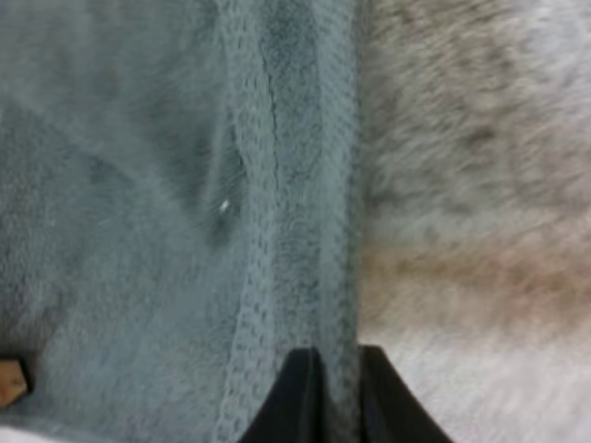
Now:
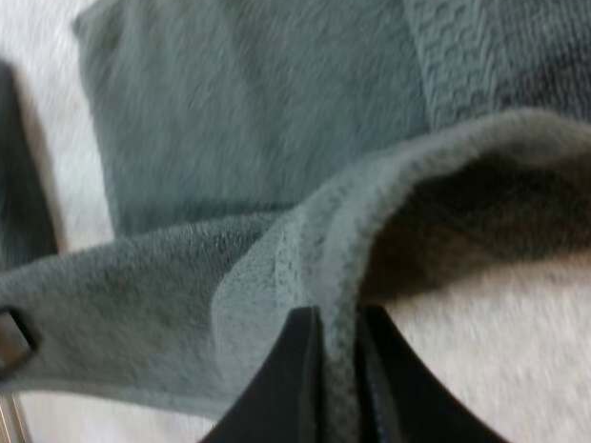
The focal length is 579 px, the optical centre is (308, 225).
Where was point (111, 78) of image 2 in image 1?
out of view
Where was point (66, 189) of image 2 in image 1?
out of view
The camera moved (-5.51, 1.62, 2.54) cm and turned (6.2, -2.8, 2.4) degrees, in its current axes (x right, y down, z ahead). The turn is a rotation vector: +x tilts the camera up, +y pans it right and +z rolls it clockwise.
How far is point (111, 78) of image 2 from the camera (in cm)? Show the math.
Same point in image 1: out of view, so can't triangulate
Estimated depth ~ 21.4 cm
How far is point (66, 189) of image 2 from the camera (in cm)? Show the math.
Same point in image 1: out of view, so can't triangulate
Estimated depth ~ 35.4 cm
